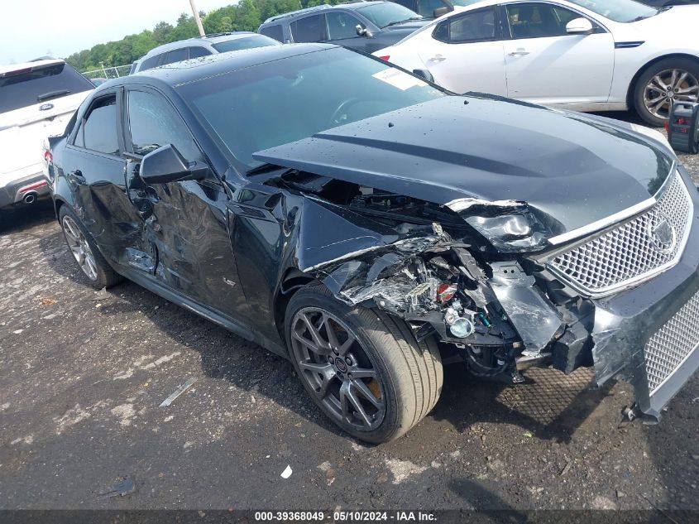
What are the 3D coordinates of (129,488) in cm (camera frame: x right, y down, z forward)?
(-108, 111, 306)

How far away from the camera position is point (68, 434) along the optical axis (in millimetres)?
3621

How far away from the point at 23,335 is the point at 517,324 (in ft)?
14.0

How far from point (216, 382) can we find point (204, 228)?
0.98 metres

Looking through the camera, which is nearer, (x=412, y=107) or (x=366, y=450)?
(x=366, y=450)

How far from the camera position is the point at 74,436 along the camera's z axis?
3.59 meters

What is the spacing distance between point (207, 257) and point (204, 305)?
44 centimetres

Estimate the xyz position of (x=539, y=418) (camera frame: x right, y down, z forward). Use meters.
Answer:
(0.89, 0.73, 2.94)

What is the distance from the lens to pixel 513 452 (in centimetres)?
277

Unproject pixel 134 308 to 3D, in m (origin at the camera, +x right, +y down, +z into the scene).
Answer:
(-1.75, 0.38, 5.10)

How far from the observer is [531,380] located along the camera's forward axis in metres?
3.12

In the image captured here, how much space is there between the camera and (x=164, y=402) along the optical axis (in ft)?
12.2

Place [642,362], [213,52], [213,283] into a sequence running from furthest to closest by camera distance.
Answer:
[213,52] > [213,283] > [642,362]

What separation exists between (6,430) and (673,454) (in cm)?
363

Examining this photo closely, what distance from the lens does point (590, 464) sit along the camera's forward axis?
2.63m

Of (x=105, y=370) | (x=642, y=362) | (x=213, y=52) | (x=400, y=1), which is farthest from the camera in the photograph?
(x=400, y=1)

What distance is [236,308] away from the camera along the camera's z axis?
138 inches

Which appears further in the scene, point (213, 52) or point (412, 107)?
point (213, 52)

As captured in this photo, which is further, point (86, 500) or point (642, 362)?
point (86, 500)

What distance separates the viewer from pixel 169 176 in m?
3.19

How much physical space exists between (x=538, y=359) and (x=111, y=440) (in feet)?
7.90

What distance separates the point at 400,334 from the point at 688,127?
208 cm

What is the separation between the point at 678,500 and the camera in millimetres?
2393
